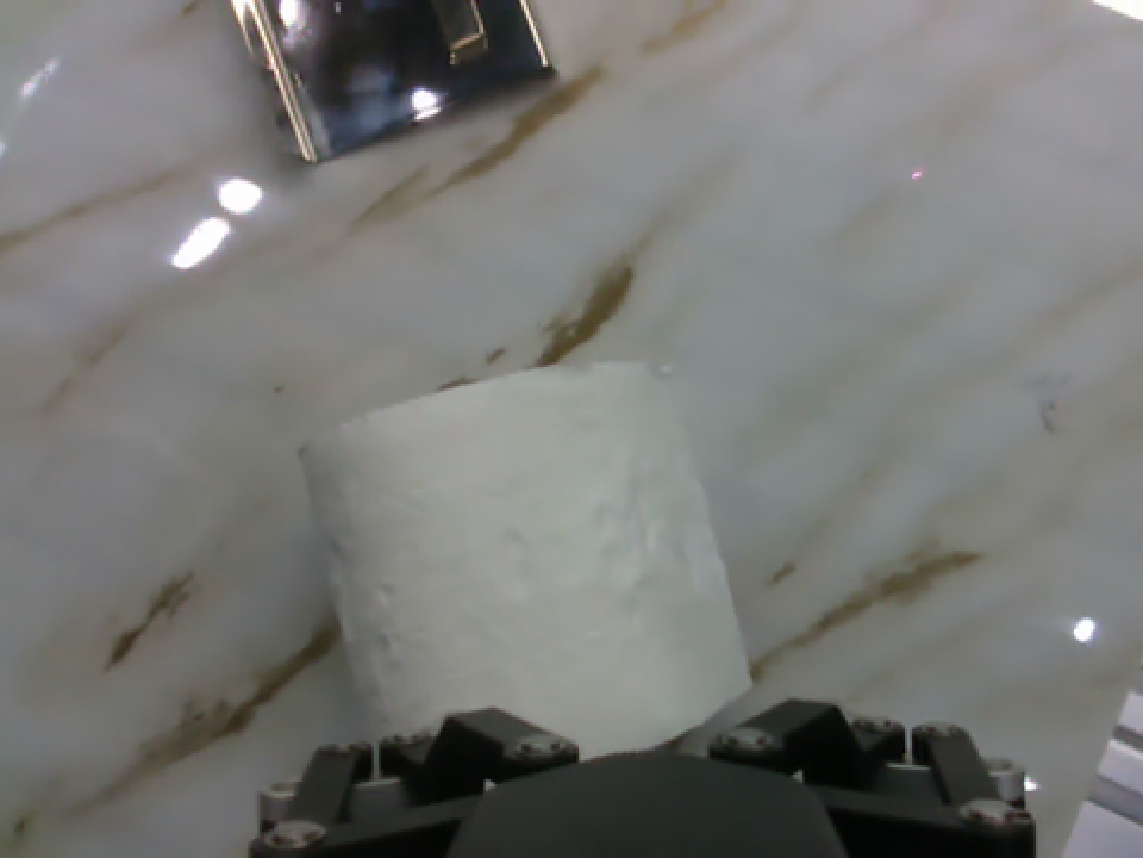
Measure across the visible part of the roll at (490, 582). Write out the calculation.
Actual size ~ 11.1 cm
Edge pixels: (340, 621), (709, 527)
Size in the image = sqrt((709 - 340)**2 + (621 - 527)**2) = 381 px
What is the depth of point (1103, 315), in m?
0.372
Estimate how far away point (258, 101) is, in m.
0.398
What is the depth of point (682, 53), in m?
0.389
